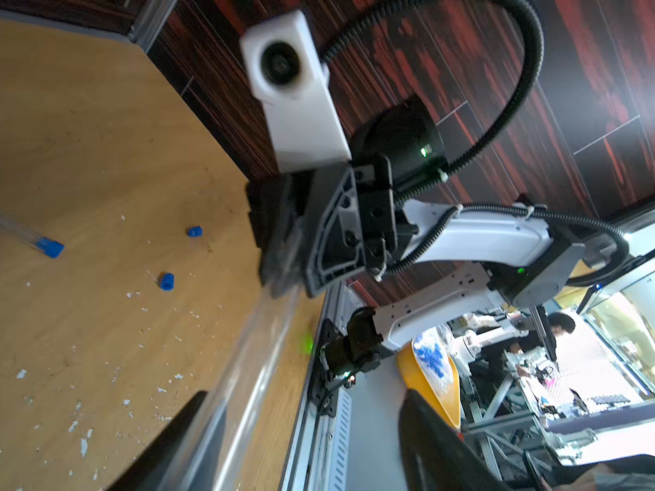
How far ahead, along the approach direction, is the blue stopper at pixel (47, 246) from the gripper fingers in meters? Roughly 0.204 m.
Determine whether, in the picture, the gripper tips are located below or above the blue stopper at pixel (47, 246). The gripper tips appear below the blue stopper at pixel (47, 246) in the picture.
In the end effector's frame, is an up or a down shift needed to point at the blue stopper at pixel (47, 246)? It's down.
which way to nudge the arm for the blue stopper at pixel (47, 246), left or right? I'd say left.
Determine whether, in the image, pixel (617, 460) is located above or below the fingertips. In the image, pixel (617, 460) is below the fingertips.
